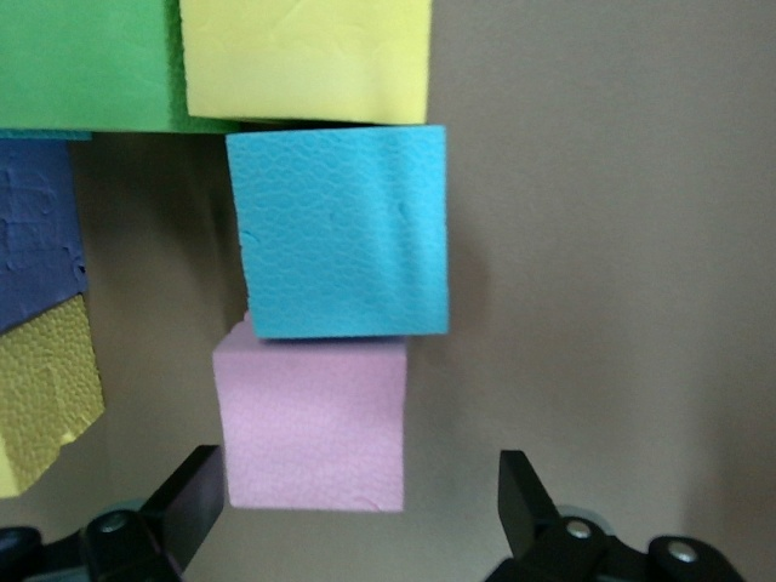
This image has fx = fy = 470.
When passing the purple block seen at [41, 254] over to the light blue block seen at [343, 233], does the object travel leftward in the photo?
no
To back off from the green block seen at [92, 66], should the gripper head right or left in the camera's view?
right
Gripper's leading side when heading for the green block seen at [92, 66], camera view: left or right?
left
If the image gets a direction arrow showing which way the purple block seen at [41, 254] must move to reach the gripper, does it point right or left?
right
